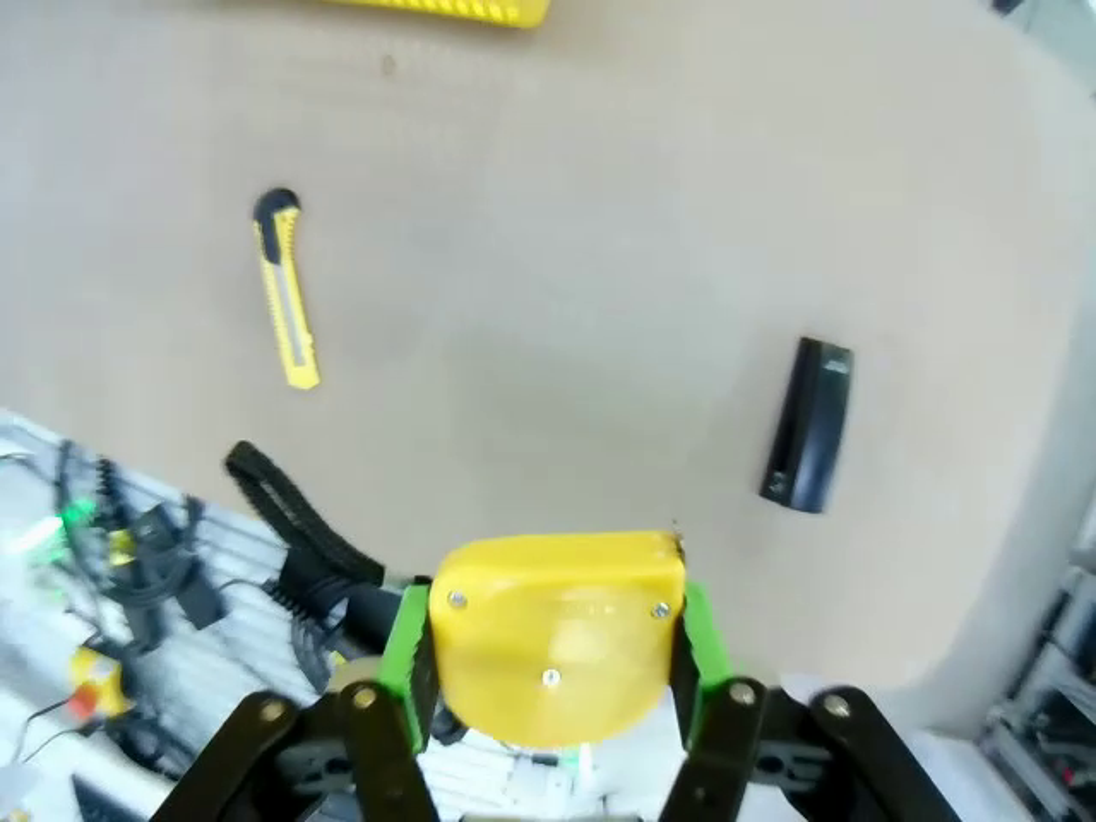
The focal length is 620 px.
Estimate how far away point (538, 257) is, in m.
0.402
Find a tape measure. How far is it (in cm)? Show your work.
Position in the image: (553, 625)
Edges: (435, 645), (671, 637)
Apparent span = √((671 - 435)² + (645 - 637)²) = 236 px
Actual span ≈ 5.1 cm
Depth = focal length × actual span / apparent span = 620 × 5.1 / 236 = 13.4 cm
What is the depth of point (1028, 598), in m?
1.425
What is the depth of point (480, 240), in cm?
40.1
